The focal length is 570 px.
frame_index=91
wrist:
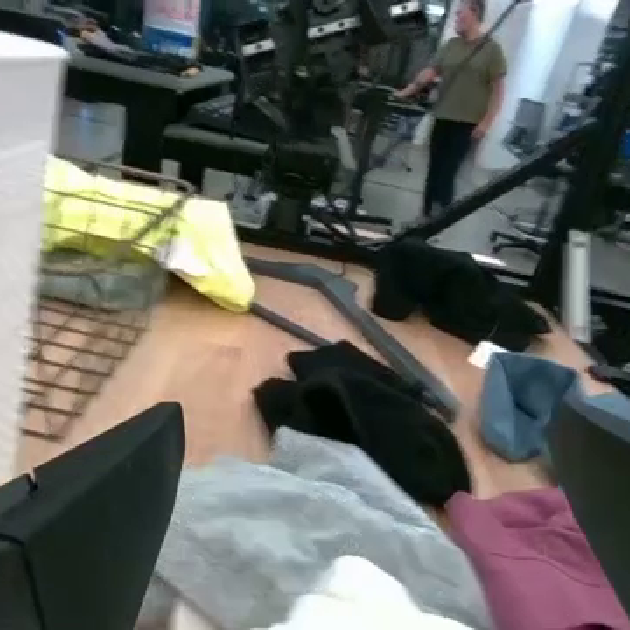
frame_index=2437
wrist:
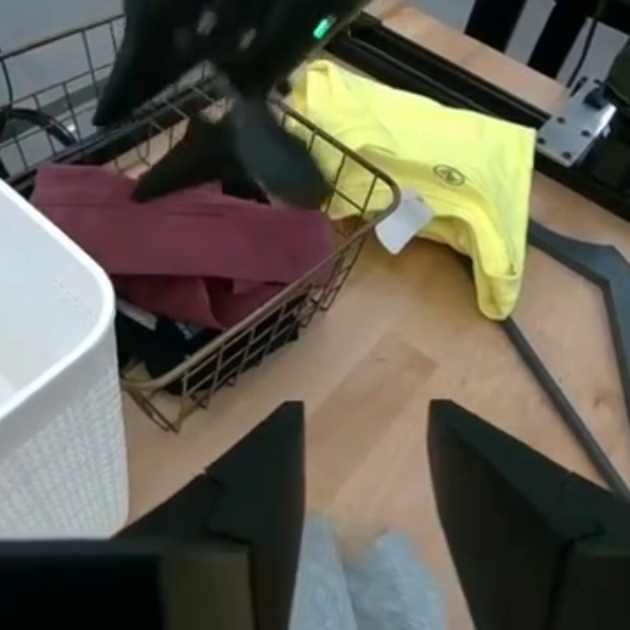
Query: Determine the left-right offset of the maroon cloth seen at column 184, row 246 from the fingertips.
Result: left by 9.4 cm
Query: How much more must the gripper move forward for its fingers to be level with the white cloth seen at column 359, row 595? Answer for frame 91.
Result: 8.9 cm
